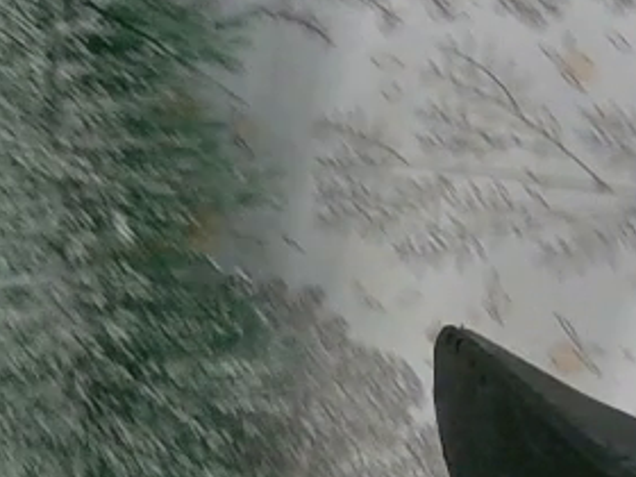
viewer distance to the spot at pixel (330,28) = 0.327 m
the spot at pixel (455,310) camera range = 0.311 m
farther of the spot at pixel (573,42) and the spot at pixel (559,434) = the spot at pixel (573,42)
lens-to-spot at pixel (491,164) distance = 0.312 m
